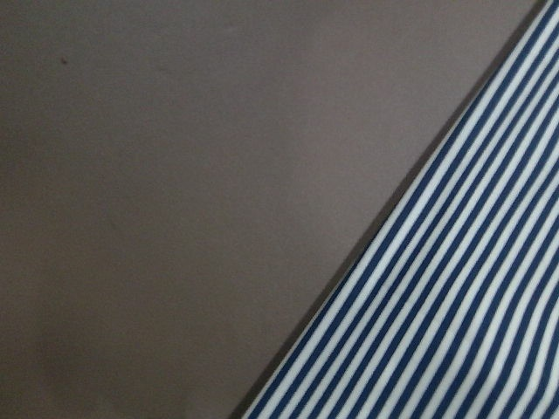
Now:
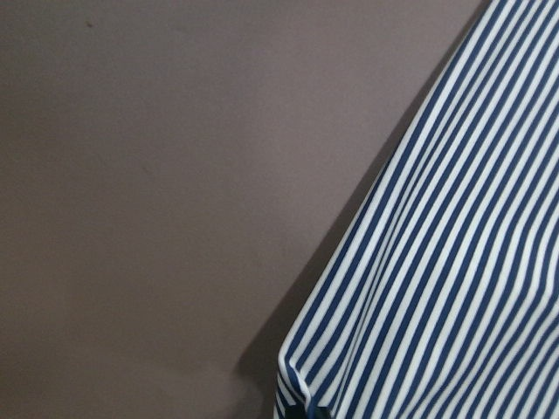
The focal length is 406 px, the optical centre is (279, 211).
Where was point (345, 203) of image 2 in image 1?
[336, 275]
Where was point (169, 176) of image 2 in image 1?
[138, 234]
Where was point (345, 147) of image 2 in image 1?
[340, 211]
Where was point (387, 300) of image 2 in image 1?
[379, 395]
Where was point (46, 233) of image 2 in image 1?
out of view
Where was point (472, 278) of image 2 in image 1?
[481, 372]
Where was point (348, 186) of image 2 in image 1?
[341, 255]
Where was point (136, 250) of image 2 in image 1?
[95, 317]
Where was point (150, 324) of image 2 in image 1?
[104, 405]
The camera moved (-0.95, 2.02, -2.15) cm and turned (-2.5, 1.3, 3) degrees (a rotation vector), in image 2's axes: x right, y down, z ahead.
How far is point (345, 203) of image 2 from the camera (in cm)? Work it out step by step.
In image 1: (336, 275)
Lens distortion: small
Corrected for the turn = (336, 275) rotated by (2.5, -1.3, -3) degrees = (329, 254)
Shift in y = 254 − 203 = 51 px
Pixels from centre = 254 − 211 = 43 px
Depth = (focal length × move down − pixels from centre × move ahead) / shift = (406 × 2.02 − 43 × (-2.15)) / 51 = (820.12 − (-92.45)) / 51 = 912.57 / 51 = 17.9 cm
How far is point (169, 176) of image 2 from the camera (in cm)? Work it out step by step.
In image 1: (138, 234)
Lens distortion: small
Corrected for the turn = (138, 234) rotated by (2.5, -1.3, -3) degrees = (129, 224)
Shift in y = 224 − 176 = 48 px
Pixels from centre = 224 − 211 = 13 px
Depth = (focal length × move down − pixels from centre × move ahead) / shift = (406 × 2.02 − 13 × (-2.15)) / 48 = (820.12 − (-27.95)) / 48 = 848.07 / 48 = 17.7 cm
